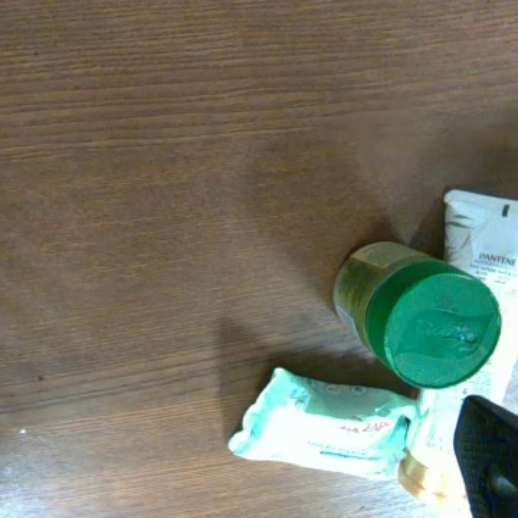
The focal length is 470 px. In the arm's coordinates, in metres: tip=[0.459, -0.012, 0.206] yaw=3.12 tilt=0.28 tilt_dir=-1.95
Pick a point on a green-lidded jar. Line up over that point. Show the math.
Green-lidded jar: at (417, 308)
Where the gripper would land: (194, 249)
Offset right in the picture: about 0.112 m
Offset up in the picture: about -0.018 m
Picture right, in the arm's axes = (cos(yaw), sin(yaw)) = (cos(3.12), sin(3.12)) = (-1.000, 0.022)
Picture up, in the arm's axes = (-sin(yaw), cos(yaw)) = (-0.022, -1.000)
Move = offset right * picture right + offset up * picture up = 0.112 * (-1.000, 0.022) + (-0.018) * (-0.022, -1.000) = (-0.112, 0.020) m
New position = tip + move = (0.459, -0.012) + (-0.112, 0.020) = (0.347, 0.008) m
Distance to move = sqrt((-0.112)^2 + 0.020^2) = 0.114 m
Already lined up (within 0.02 m)? 0.114 >= 0.02, so no
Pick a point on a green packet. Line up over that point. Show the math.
Green packet: at (321, 425)
Where the gripper would land: (194, 249)
Offset right in the picture: about 0.080 m
Offset up in the picture: about -0.109 m
Picture right, in the arm's axes = (cos(yaw), sin(yaw)) = (cos(3.12), sin(3.12)) = (-1.000, 0.022)
Picture up, in the arm's axes = (-sin(yaw), cos(yaw)) = (-0.022, -1.000)
Move = offset right * picture right + offset up * picture up = 0.080 * (-1.000, 0.022) + (-0.109) * (-0.022, -1.000) = (-0.078, 0.111) m
New position = tip + move = (0.459, -0.012) + (-0.078, 0.111) = (0.381, 0.099) m
Distance to move = sqrt((-0.078)^2 + 0.111^2) = 0.136 m
Already lined up (within 0.02 m)? 0.136 >= 0.02, so no
